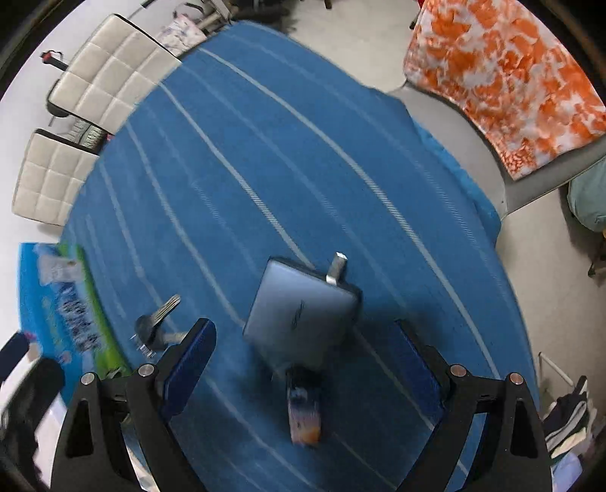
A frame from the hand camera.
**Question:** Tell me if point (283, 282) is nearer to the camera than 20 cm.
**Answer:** yes

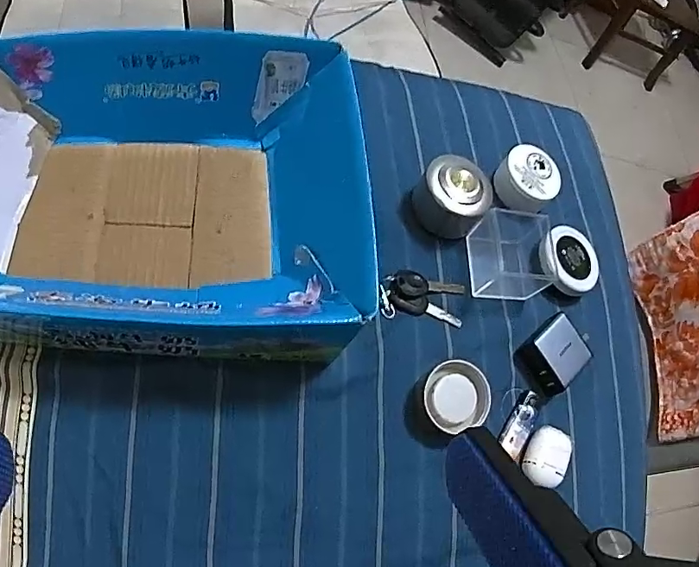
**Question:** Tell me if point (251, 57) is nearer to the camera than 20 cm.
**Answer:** no

